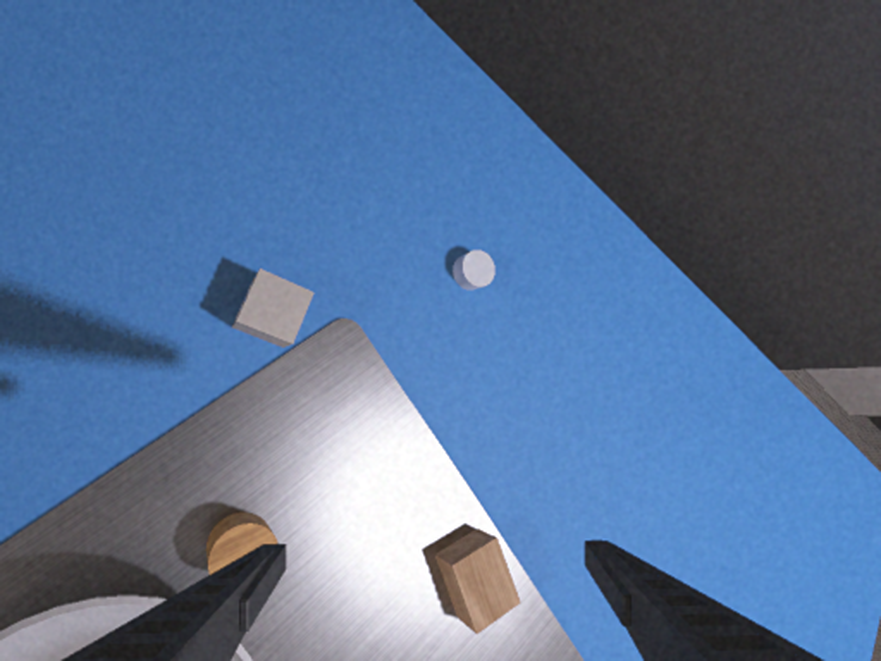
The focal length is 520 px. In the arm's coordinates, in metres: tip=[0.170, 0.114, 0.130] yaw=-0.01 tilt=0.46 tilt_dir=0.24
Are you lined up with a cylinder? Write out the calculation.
Cylinder: at (236, 539)
Where the gripper would land: (307, 470)
Gap right in the picture ≈ -0.039 m
Gap up in the picture ≈ -0.025 m
Picture right, in the arm's axes = (cos(yaw), sin(yaw)) = (cos(-0.01), sin(-0.01)) = (1.000, -0.010)
Picture up, in the arm's axes = (-sin(yaw), cos(yaw)) = (0.010, 1.000)
Move = gap right × picture right + gap up × picture up = -0.039 × (1.000, -0.010) + (-0.025) × (0.010, 1.000) = (-0.039, -0.025) m
Target = tip + move = (0.170, 0.114) + (-0.039, -0.025) = (0.131, 0.089) m
Distance to move = √((-0.039)² + (-0.025)²) = 0.046 m
Lined up (within 0.02 m)? 0.046 ≥ 0.02, so no
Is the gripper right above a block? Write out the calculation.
Block: at (479, 579)
Where the gripper would land: (307, 470)
Gap right in the picture ≈ 0.093 m
Gap up in the picture ≈ -0.065 m
Picture right, in the arm's axes = (cos(yaw), sin(yaw)) = (cos(-0.01), sin(-0.01)) = (1.000, -0.010)
Picture up, in the arm's axes = (-sin(yaw), cos(yaw)) = (0.010, 1.000)
Move = gap right × picture right + gap up × picture up = 0.093 × (1.000, -0.010) + (-0.065) × (0.010, 1.000) = (0.092, -0.066) m
Target = tip + move = (0.170, 0.114) + (0.092, -0.066) = (0.262, 0.048) m
Distance to move = √(0.092² + (-0.066)²) = 0.113 m
Lined up (within 0.02 m)? 0.113 ≥ 0.02, so no
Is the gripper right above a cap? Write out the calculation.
Cap: at (474, 271)
Where the gripper would land: (307, 470)
Gap right in the picture ≈ 0.100 m
Gap up in the picture ≈ 0.117 m
Picture right, in the arm's axes = (cos(yaw), sin(yaw)) = (cos(-0.01), sin(-0.01)) = (1.000, -0.010)
Picture up, in the arm's axes = (-sin(yaw), cos(yaw)) = (0.010, 1.000)
Move = gap right × picture right + gap up × picture up = 0.100 × (1.000, -0.010) + 0.117 × (0.010, 1.000) = (0.101, 0.116) m
Target = tip + move = (0.170, 0.114) + (0.101, 0.116) = (0.271, 0.230) m
Distance to move = √(0.101² + 0.116²) = 0.154 m
Lined up (within 0.02 m)? 0.154 ≥ 0.02, so no
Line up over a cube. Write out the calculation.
Cube: at (272, 308)
Where the gripper would land: (307, 470)
Gap right in the picture ≈ -0.025 m
Gap up in the picture ≈ 0.084 m
Picture right, in the arm's axes = (cos(yaw), sin(yaw)) = (cos(-0.01), sin(-0.01)) = (1.000, -0.010)
Picture up, in the arm's axes = (-sin(yaw), cos(yaw)) = (0.010, 1.000)
Move = gap right × picture right + gap up × picture up = -0.025 × (1.000, -0.010) + 0.084 × (0.010, 1.000) = (-0.024, 0.084) m
Target = tip + move = (0.170, 0.114) + (-0.024, 0.084) = (0.146, 0.198) m
Distance to move = √((-0.024)² + 0.084²) = 0.087 m
Lined up already (within 0.02 m)? 0.087 ≥ 0.02, so no
